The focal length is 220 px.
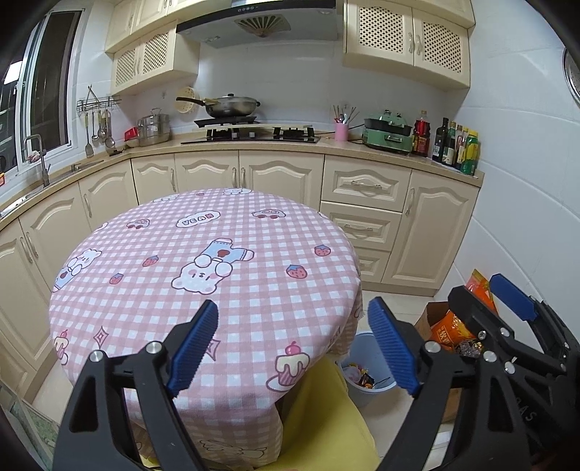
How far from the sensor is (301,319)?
23.1 centimetres

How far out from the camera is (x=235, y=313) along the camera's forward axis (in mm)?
234

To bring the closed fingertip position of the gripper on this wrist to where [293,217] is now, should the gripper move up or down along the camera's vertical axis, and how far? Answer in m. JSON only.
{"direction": "up", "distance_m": 0.086}

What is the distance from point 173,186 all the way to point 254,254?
1079mm

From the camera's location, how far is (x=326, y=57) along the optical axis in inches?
42.40

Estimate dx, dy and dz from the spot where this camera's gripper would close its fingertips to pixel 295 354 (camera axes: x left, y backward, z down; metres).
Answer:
(-0.004, -0.063, 0.071)

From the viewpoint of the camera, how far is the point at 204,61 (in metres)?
1.185

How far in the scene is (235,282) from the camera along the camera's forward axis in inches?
10.99

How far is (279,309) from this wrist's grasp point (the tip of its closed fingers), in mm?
119

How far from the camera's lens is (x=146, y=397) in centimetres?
4.6

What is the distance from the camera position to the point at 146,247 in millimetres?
334

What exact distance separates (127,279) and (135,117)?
211.0 cm

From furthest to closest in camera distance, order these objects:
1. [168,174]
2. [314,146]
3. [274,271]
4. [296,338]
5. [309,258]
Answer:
[168,174]
[314,146]
[309,258]
[274,271]
[296,338]

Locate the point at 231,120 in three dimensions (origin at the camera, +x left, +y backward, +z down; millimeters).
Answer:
(332, -1054, -665)

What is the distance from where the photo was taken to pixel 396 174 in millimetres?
890

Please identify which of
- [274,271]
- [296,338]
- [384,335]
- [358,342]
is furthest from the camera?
[358,342]

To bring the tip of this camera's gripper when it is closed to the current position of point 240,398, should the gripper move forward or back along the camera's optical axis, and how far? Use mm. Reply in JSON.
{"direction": "forward", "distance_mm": 23}

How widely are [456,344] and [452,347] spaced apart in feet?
0.082

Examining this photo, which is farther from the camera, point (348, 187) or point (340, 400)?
point (348, 187)

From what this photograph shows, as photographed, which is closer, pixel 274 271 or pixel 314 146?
pixel 274 271

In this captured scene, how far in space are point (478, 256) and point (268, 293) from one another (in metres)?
1.073

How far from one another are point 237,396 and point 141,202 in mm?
1505

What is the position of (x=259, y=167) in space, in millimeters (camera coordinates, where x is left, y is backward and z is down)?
(154, -1002, -354)

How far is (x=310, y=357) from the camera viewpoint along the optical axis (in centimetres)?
19.7

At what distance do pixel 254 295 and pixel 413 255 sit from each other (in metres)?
1.076

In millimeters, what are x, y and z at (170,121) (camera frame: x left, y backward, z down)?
(1015, -1464, -1008)

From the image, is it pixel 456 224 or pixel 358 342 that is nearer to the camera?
pixel 358 342
